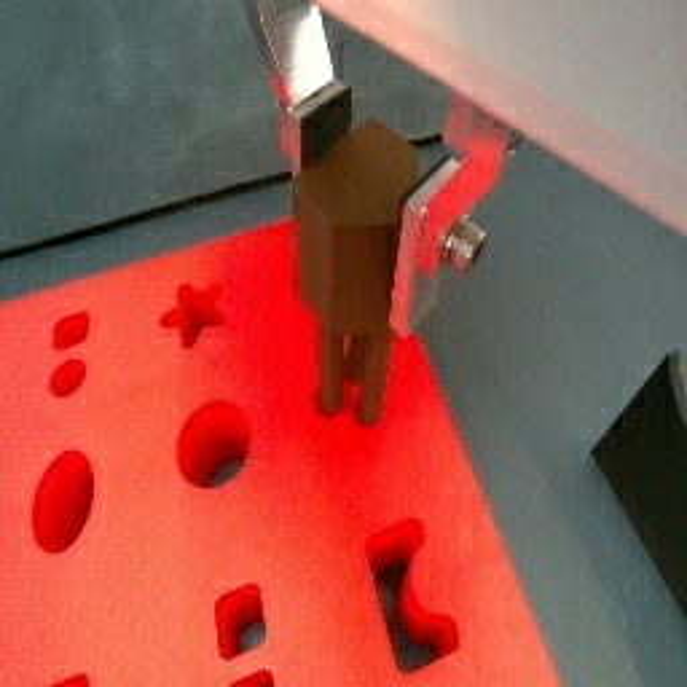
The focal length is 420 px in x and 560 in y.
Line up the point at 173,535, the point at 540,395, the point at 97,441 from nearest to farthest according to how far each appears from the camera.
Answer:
the point at 173,535, the point at 97,441, the point at 540,395

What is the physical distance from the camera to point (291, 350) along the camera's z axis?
0.224 meters

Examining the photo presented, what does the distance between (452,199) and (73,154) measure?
33.5 centimetres

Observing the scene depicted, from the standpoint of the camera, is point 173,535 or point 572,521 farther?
point 572,521

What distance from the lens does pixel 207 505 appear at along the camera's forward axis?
186 mm

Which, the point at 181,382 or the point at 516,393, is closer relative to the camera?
the point at 181,382

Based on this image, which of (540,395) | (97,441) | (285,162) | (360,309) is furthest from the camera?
(285,162)

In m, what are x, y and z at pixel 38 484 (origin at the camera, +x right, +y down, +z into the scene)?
(-0.136, 0.048, 0.191)

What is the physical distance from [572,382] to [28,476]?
30.9 cm

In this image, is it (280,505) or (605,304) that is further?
(605,304)

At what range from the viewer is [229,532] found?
181 mm

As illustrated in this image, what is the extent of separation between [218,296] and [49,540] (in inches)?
4.88

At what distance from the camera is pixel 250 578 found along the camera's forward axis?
0.172 metres

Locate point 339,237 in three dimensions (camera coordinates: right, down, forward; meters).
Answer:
(0.001, -0.024, 0.124)

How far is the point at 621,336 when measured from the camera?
0.288 m

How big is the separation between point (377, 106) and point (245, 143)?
121mm

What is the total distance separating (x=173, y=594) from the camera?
169 millimetres

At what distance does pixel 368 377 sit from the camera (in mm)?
177

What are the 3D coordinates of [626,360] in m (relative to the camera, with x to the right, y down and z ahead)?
(0.195, 0.007, 0.279)

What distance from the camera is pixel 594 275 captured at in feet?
1.031

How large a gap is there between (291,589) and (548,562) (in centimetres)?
14.1

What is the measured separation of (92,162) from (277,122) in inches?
5.91

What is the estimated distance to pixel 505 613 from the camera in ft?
0.542
